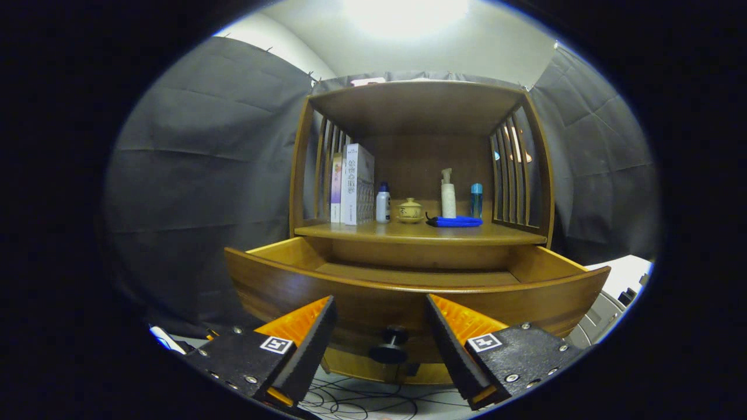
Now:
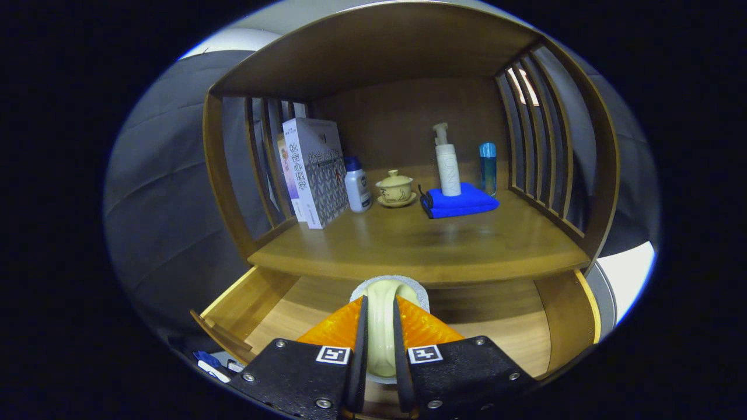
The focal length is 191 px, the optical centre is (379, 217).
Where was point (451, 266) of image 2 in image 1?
[454, 237]
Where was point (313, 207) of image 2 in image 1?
[354, 208]
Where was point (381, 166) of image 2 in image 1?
[399, 197]
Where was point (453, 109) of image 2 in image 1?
[456, 159]
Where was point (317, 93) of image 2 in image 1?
[365, 131]
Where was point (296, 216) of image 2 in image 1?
[330, 217]
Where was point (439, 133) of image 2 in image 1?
[445, 175]
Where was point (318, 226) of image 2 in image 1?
[354, 223]
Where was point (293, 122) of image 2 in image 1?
[355, 146]
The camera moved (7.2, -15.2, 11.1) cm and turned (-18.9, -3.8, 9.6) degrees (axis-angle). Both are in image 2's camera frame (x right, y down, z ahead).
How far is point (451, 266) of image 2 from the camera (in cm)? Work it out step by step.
In image 1: (454, 237)
Lens distortion: too large to triangulate
Depth ≈ 19.7 cm
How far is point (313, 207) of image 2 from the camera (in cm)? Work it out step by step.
In image 1: (354, 208)
Lens distortion: small
With the camera's turn undone = (354, 208) rotated by (18.9, 3.8, -9.6) degrees = (359, 146)
Parallax in y = 146 - 207 = -61 px
Pixels from centre = 146 - 217 = -71 px
Depth = (focal length × move down - pixels from centre × move ahead) / parallax = (191 × (-15.2) - (-71) × 11.1) / (-61) = (-2903.2 - (-788.1)) / (-61) = -2115.1 / (-61) = 34.7 cm
